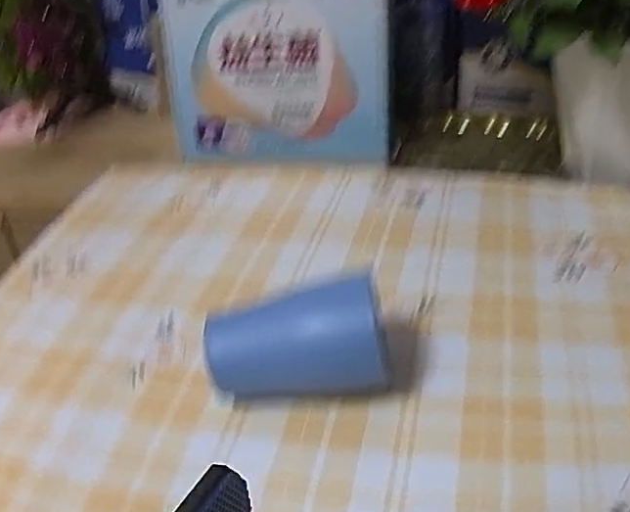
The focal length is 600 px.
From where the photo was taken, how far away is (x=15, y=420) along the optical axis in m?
0.38

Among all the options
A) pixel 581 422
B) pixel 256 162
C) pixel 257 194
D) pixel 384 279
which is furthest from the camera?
pixel 256 162

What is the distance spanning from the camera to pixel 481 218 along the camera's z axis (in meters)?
0.53

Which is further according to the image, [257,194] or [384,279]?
[257,194]

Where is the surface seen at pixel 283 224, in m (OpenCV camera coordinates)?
(-0.030, -0.028, 0.554)

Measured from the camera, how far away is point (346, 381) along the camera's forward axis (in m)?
0.34

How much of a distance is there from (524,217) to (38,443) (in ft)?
1.45

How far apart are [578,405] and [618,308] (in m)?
0.11

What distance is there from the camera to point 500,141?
2.402 feet

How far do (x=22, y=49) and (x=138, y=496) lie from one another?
2.870ft

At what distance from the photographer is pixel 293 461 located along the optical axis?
0.33 m

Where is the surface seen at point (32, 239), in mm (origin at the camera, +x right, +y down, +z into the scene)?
(-402, -28, 783)

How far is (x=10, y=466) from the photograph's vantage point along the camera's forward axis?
0.35 metres

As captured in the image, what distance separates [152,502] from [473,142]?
23.05 inches

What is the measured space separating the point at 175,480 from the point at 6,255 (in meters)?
0.63

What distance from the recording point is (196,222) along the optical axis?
1.886 ft

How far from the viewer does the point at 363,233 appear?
1.724ft

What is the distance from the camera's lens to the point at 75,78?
961 mm

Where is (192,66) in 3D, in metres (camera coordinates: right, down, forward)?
(-0.159, -0.226, 0.702)

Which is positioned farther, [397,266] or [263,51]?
[263,51]

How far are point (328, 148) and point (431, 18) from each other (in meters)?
0.22

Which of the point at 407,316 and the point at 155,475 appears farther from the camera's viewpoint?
the point at 407,316

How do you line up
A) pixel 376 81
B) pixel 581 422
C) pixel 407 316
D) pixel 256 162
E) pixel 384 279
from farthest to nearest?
pixel 256 162 → pixel 376 81 → pixel 384 279 → pixel 407 316 → pixel 581 422
